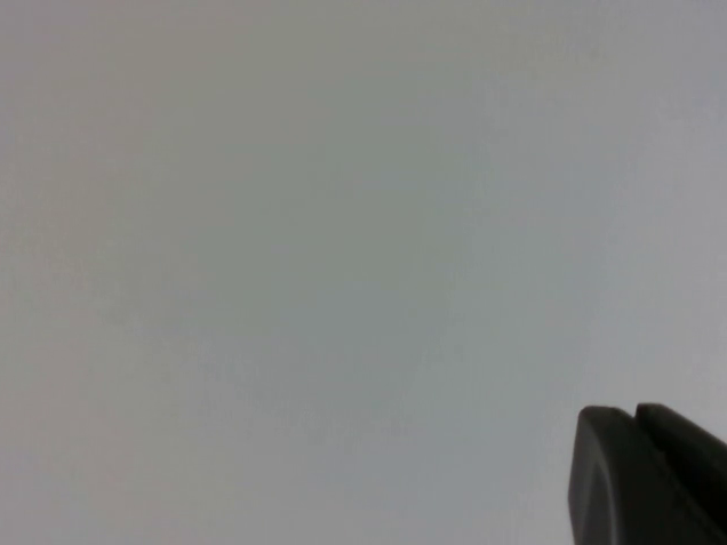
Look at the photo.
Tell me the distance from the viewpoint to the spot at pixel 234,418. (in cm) 42.6
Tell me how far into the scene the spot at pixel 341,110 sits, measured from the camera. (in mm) 412
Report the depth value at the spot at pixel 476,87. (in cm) 41.1
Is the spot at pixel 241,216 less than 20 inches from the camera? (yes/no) yes
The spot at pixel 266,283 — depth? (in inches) 16.6
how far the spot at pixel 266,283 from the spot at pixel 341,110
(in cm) 11.4
